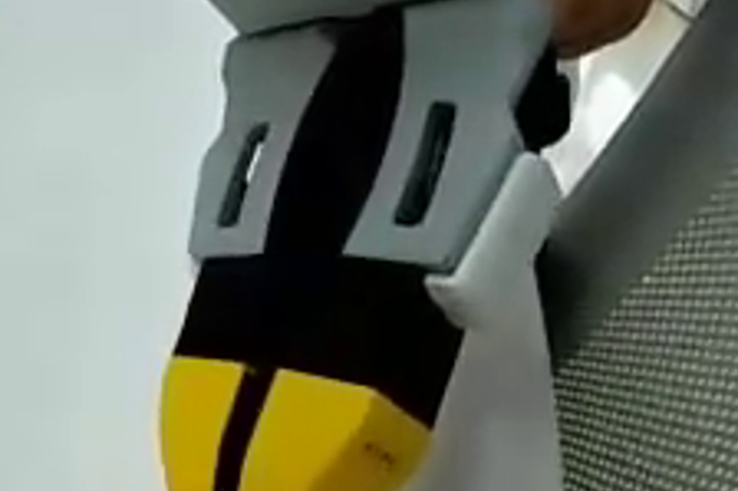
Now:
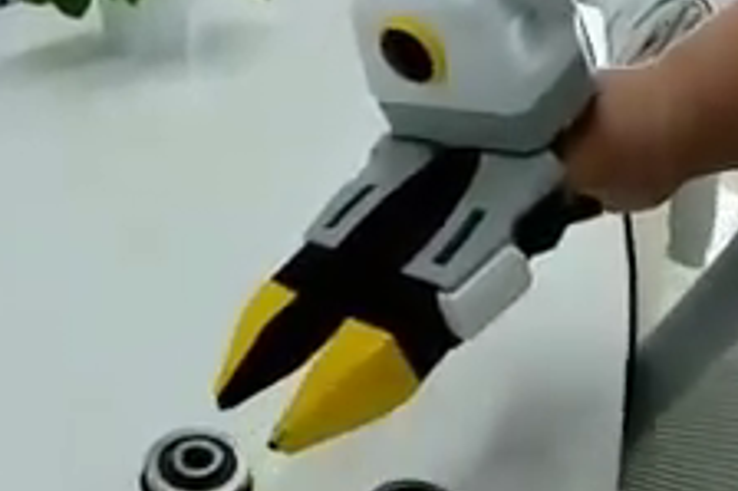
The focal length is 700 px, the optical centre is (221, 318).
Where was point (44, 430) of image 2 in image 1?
out of view
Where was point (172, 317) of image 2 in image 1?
out of view
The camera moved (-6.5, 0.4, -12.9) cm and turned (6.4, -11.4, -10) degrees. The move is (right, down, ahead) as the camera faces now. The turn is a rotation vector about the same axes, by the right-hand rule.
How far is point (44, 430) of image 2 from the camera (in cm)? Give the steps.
Same point in image 1: out of view, so can't triangulate
Estimated depth ~ 31.3 cm
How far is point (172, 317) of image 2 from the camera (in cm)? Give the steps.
Same point in image 1: out of view, so can't triangulate
Estimated depth ~ 38.5 cm
